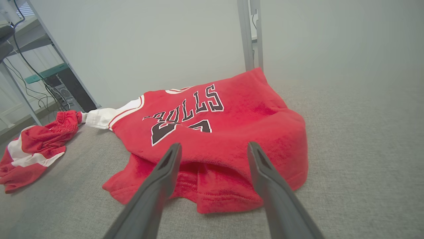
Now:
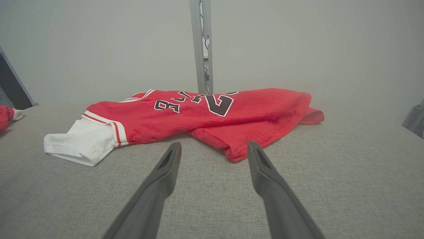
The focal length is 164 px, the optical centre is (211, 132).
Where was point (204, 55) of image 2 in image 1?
[253, 37]
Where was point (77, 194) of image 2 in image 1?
hidden
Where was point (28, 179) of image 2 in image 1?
[98, 181]
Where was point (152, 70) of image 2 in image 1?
[197, 61]
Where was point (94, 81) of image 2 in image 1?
[145, 80]
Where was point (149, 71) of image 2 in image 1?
[194, 63]
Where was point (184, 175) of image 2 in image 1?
hidden
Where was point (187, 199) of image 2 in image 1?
hidden
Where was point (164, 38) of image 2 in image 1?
[207, 24]
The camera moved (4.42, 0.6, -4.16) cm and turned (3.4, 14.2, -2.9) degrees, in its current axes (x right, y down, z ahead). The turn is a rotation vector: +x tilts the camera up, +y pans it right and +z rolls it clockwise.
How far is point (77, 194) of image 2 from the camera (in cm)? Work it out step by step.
Same point in image 1: hidden, so can't triangulate
Depth by eye ≈ 19.8 cm
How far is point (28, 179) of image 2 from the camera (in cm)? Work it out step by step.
Same point in image 1: (98, 181)
Lens distortion: too large to triangulate
Depth by eye ≈ 22.0 cm
